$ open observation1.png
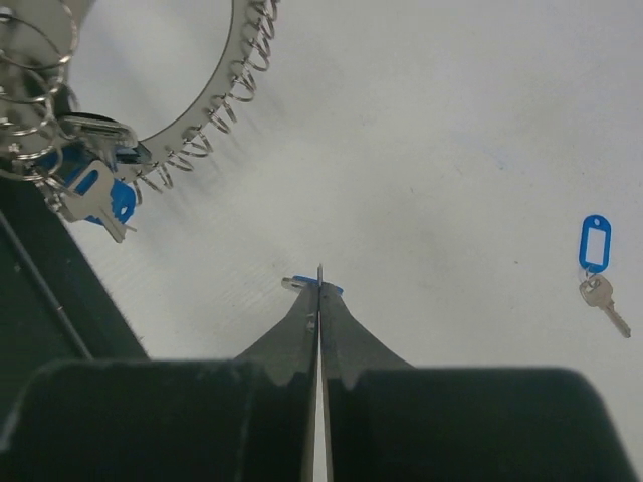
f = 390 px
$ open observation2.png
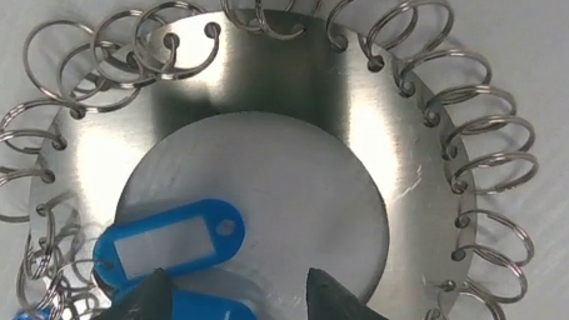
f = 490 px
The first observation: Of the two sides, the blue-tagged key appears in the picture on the right.
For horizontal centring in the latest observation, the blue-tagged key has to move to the right.
